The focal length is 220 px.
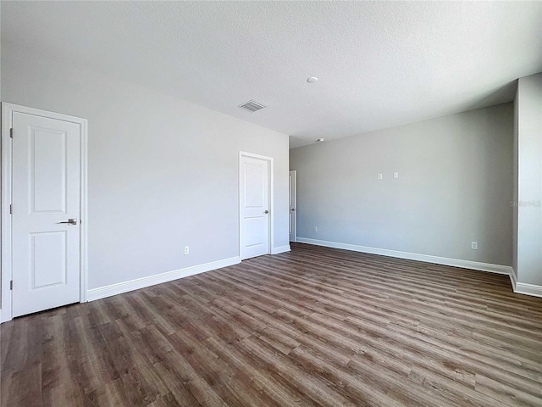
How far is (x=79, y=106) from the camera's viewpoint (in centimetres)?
265

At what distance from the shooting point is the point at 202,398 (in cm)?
135

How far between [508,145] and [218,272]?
17.4ft

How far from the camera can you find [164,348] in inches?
71.6

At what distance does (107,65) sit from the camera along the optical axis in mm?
2600

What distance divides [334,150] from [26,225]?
5750mm

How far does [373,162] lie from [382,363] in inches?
173

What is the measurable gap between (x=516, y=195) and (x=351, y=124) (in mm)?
2811

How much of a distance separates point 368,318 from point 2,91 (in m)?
4.38

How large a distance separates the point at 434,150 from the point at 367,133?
142 centimetres

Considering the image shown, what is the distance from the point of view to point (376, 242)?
514 centimetres

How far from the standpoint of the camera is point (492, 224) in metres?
3.82

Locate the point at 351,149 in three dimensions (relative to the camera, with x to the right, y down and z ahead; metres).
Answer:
(2.01, -1.34, 5.52)

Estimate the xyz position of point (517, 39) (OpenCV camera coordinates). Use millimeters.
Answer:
(2444, -1622, 2195)

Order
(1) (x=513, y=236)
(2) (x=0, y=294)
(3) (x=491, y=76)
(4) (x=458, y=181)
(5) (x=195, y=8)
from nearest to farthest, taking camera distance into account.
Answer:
(5) (x=195, y=8)
(2) (x=0, y=294)
(3) (x=491, y=76)
(1) (x=513, y=236)
(4) (x=458, y=181)

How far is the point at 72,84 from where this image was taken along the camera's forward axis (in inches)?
103

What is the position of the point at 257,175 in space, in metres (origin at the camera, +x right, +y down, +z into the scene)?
(-0.31, -0.62, 4.88)

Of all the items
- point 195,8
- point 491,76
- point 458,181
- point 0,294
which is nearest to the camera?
point 195,8

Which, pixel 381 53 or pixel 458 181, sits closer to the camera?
pixel 381 53

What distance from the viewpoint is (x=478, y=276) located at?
3580mm

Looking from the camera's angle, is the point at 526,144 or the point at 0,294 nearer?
the point at 0,294

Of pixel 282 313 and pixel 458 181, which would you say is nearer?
pixel 282 313

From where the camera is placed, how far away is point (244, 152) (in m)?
4.50
